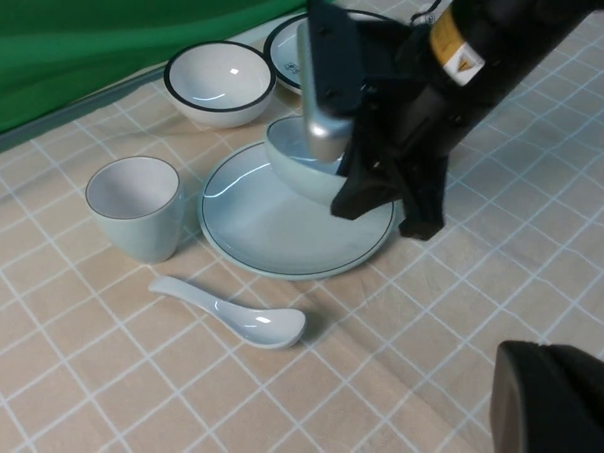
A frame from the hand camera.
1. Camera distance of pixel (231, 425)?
Approximately 40.3 centimetres.
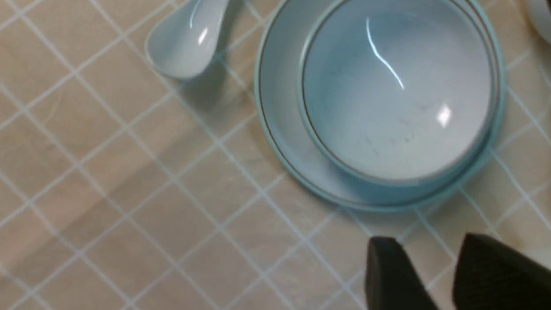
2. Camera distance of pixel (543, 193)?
Approximately 31.6 centimetres.
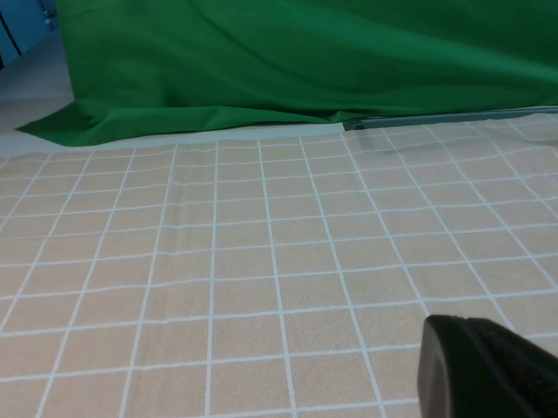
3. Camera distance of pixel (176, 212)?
Approximately 47.6 centimetres.
